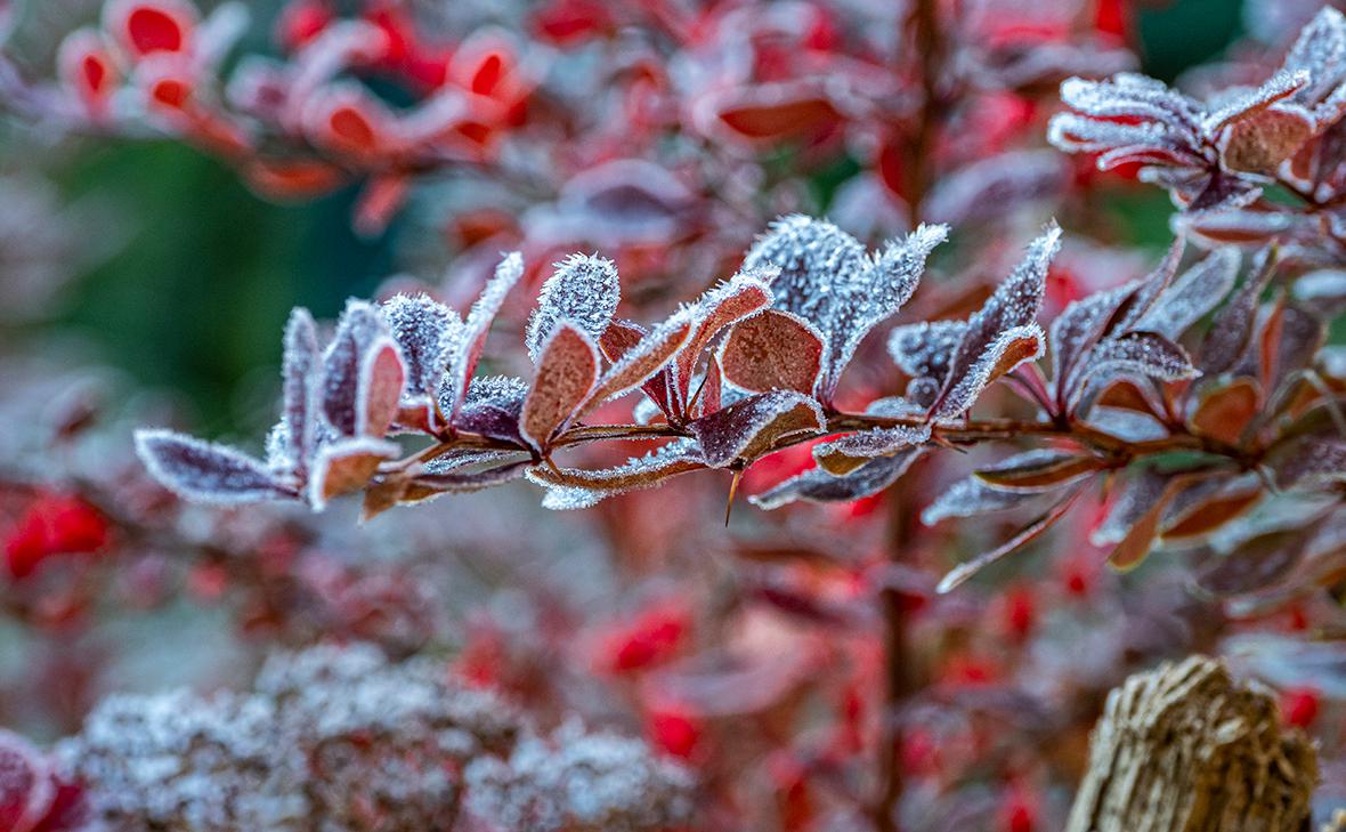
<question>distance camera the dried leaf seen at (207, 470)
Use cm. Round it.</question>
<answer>25</answer>
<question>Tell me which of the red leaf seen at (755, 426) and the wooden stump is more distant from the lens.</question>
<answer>wooden stump</answer>
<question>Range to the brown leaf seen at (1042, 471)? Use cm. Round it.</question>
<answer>30</answer>
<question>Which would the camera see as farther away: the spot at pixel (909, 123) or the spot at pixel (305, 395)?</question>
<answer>spot at pixel (909, 123)</answer>
